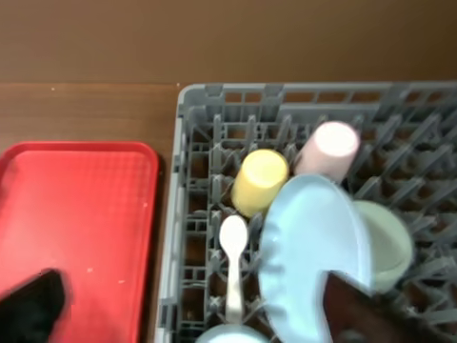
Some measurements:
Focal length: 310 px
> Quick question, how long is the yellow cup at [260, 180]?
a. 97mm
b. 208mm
a. 97mm
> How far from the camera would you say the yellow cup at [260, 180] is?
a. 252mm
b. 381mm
b. 381mm
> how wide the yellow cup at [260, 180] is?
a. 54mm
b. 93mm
a. 54mm
